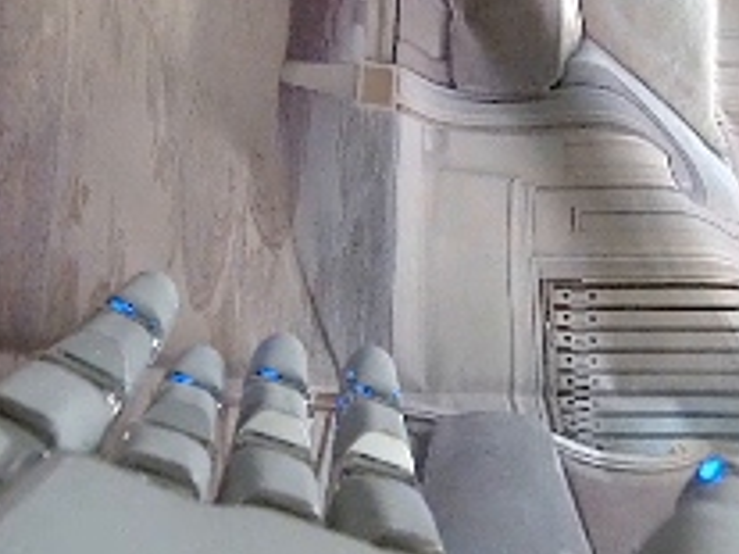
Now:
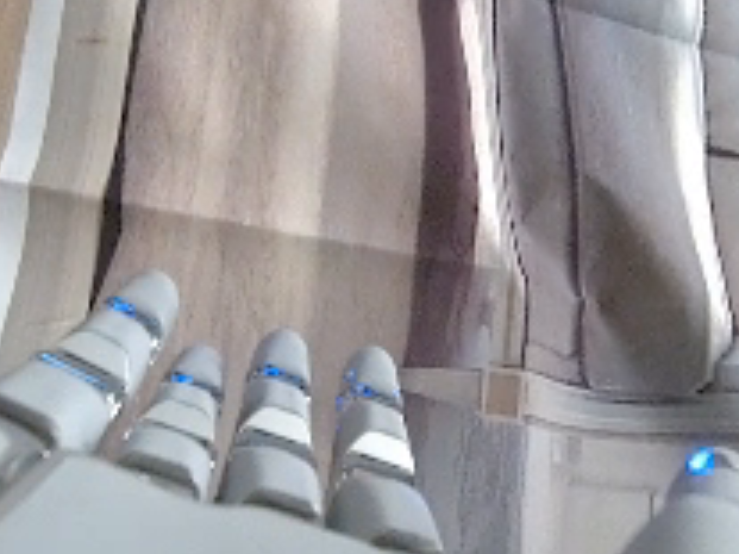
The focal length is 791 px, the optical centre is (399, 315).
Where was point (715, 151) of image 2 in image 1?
out of view
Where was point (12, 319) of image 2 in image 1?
out of view
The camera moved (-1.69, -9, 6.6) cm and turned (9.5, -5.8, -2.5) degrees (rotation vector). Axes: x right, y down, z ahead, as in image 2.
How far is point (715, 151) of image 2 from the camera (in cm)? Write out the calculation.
Same point in image 1: out of view, so can't triangulate
Estimated depth ≈ 57.7 cm
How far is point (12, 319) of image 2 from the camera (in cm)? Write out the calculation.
Same point in image 1: out of view, so can't triangulate
Estimated depth ≈ 39.9 cm
